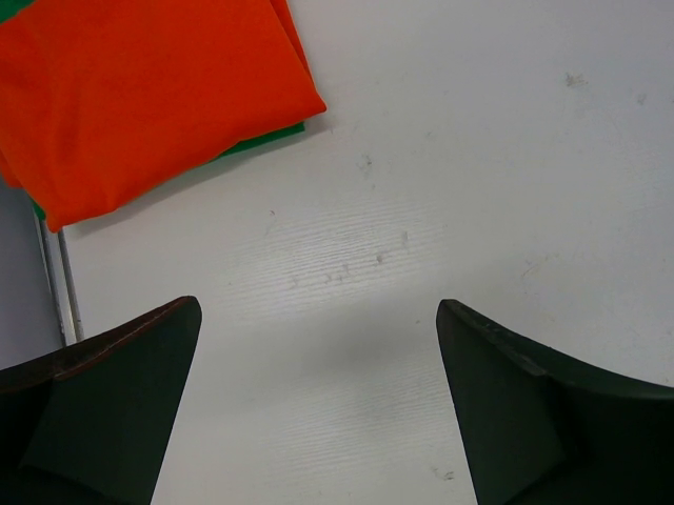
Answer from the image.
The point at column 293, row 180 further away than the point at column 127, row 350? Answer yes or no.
yes
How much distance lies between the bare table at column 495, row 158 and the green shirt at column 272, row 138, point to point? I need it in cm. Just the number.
19.5
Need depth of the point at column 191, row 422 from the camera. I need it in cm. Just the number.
35.7
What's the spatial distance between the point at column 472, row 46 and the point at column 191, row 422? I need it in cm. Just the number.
41.4
